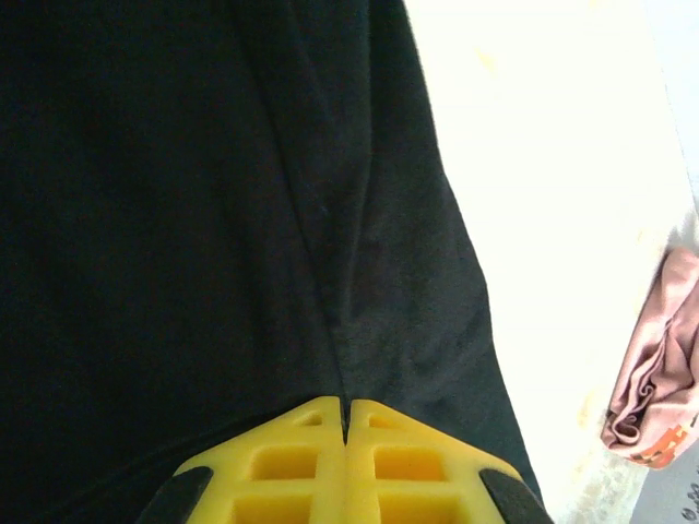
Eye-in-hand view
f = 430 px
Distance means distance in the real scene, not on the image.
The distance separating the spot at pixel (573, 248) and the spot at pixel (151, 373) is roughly 23.2 centimeters.
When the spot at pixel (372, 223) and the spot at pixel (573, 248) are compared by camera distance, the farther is the spot at pixel (573, 248).
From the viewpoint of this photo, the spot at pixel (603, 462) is 38.9 centimeters away.
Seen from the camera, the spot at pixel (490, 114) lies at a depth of 16.6 centimeters.
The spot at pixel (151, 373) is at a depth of 9.2 centimeters.
